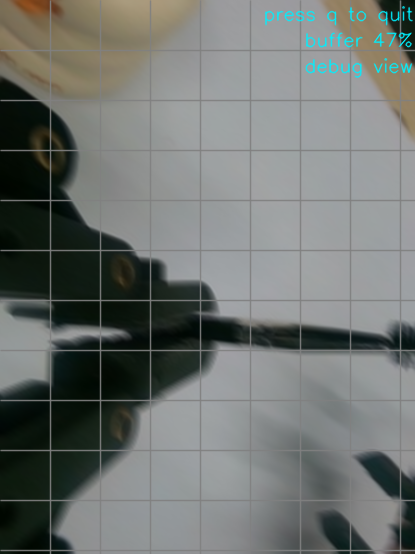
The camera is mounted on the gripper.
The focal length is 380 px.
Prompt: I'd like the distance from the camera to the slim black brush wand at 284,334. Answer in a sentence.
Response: The camera sees the slim black brush wand at 284,334 at a depth of 92 millimeters.

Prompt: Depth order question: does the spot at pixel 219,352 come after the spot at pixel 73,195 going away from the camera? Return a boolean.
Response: True

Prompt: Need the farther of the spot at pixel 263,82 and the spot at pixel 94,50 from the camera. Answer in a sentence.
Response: For the spot at pixel 263,82 versus the spot at pixel 94,50, the deeper object is the spot at pixel 263,82.

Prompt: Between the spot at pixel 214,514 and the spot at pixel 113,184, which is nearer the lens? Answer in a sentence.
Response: In this photo, of the spot at pixel 113,184 and the spot at pixel 214,514, the one closer to the camera is the spot at pixel 113,184.

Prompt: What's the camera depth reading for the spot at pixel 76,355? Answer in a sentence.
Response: The spot at pixel 76,355 lies at roughly 82 millimeters from the camera.

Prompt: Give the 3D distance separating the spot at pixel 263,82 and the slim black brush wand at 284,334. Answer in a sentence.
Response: The direct distance between the spot at pixel 263,82 and the slim black brush wand at 284,334 works out to 276 millimeters.

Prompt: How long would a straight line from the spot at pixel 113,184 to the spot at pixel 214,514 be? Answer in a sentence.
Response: Measured in 3D, the distance from the spot at pixel 113,184 to the spot at pixel 214,514 is 272 millimeters.

